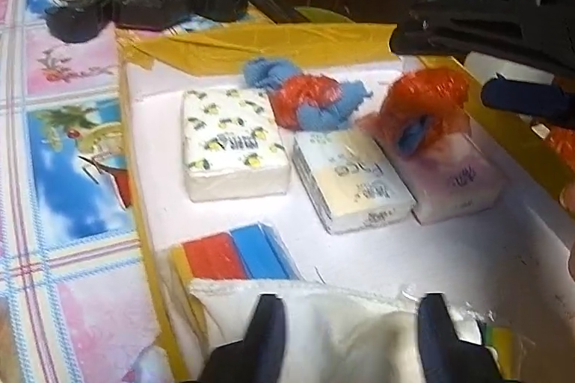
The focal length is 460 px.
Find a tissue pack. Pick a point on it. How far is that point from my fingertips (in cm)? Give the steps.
Where the fingertips would meet: at (347, 309), depth: about 13.1 cm
Tissue pack: at (233, 154), depth: about 22.6 cm
Ahead = object depth - fingertip depth = 22.6 - 13.1 = 9.5 cm
Right of the fingertips: about -5.7 cm
Down from the fingertips: about -5.2 cm
Total distance = sqrt(ahead^2 + right^2 + down^2) = sqrt(9.5^2 + (-5.7)^2 + (-5.2)^2) = 12.2 cm
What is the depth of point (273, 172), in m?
0.231
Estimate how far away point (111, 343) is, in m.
0.163
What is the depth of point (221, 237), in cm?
19.2
